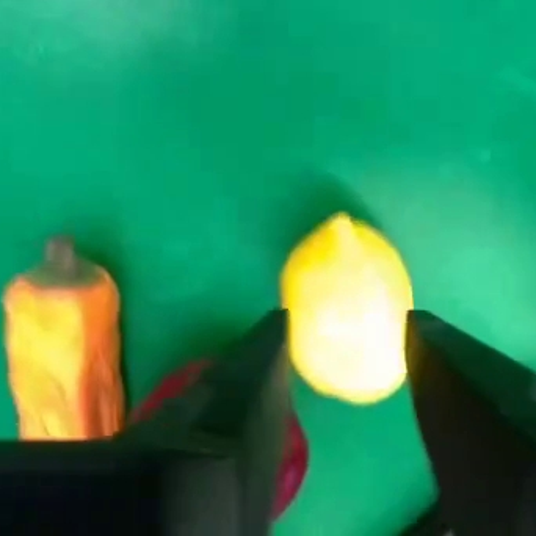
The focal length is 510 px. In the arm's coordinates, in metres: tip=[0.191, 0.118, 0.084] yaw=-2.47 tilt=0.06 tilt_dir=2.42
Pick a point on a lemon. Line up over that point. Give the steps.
Lemon: at (347, 325)
Spot straight below the gripper: (341, 232)
Error right in the image ~ 0.001 m
Error up in the image ~ -0.025 m
Image right, in the arm's axes = (cos(yaw), sin(yaw)) = (cos(-2.47), sin(-2.47)) = (-0.783, -0.622)
Image up, in the arm's axes = (-sin(yaw), cos(yaw)) = (0.622, -0.783)
Move = error right * image right + error up * image up = 0.001 * (-0.783, -0.622) + (-0.025) * (0.622, -0.783) = (-0.016, 0.019) m
New position = tip + move = (0.191, 0.118) + (-0.016, 0.019) = (0.175, 0.137) m
Distance to move = sqrt((-0.016)**2 + 0.019**2) = 0.025 m
Already lined up (within 0.02 m)? 0.025 >= 0.02, so no
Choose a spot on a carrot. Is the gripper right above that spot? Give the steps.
Carrot: at (60, 356)
Spot straight below the gripper: (341, 232)
Error right in the image ~ -0.096 m
Error up in the image ~ -0.041 m
Image right, in the arm's axes = (cos(yaw), sin(yaw)) = (cos(-2.47), sin(-2.47)) = (-0.783, -0.622)
Image up, in the arm's axes = (-sin(yaw), cos(yaw)) = (0.622, -0.783)
Move = error right * image right + error up * image up = -0.096 * (-0.783, -0.622) + (-0.041) * (0.622, -0.783) = (0.050, 0.092) m
New position = tip + move = (0.191, 0.118) + (0.050, 0.092) = (0.241, 0.210) m
Distance to move = sqrt(0.050**2 + 0.092**2) = 0.105 m
Lined up (within 0.02 m)? 0.105 >= 0.02, so no
